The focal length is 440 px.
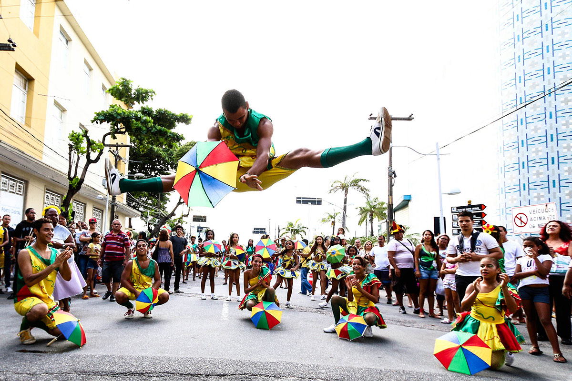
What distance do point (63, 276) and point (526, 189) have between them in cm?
1407

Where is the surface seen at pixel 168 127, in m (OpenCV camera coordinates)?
(-3.96, -2.11, 14.88)

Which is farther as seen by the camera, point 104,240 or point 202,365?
point 104,240

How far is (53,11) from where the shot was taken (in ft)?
59.3

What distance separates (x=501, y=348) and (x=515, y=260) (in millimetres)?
3103

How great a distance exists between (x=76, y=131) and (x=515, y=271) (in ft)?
62.7

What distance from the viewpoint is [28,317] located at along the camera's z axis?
198 inches

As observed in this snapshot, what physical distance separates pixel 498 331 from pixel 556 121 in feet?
37.4

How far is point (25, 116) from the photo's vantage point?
16125mm

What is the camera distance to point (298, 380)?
4223 mm

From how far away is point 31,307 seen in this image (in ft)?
16.6

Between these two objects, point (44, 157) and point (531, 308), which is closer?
point (531, 308)

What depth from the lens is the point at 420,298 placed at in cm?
939

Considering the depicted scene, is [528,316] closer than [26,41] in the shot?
Yes

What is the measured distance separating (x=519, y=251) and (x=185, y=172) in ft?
20.0

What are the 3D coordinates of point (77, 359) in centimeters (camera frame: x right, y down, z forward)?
(-218, 176, 461)

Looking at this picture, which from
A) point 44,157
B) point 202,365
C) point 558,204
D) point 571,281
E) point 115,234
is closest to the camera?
point 202,365

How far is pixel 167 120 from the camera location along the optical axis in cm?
1460

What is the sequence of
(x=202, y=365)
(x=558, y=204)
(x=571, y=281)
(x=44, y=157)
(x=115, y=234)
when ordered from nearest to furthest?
(x=202, y=365) → (x=571, y=281) → (x=115, y=234) → (x=558, y=204) → (x=44, y=157)

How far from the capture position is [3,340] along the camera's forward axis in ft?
17.5

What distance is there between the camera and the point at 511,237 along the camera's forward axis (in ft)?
48.4

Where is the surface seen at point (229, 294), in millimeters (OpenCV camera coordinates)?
(-1413, 2573, 10961)

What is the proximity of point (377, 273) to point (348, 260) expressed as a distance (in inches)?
37.4
